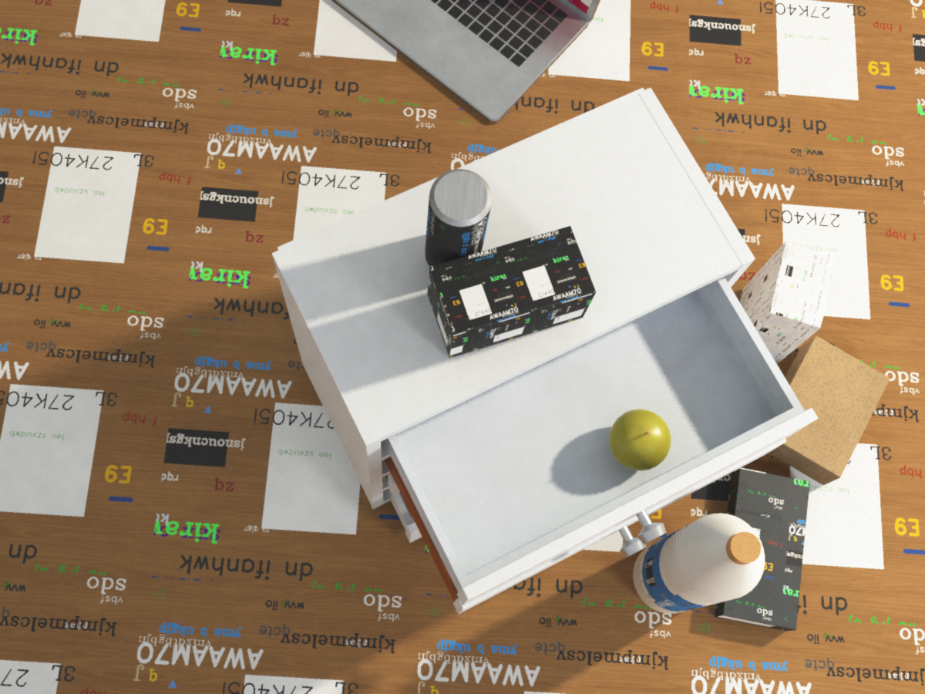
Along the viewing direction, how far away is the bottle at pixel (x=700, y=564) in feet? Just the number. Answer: 3.6
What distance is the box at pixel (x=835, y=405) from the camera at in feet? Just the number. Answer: 4.5
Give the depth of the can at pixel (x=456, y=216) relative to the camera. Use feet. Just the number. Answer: 3.0
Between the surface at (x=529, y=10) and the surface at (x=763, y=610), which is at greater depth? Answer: surface at (x=529, y=10)
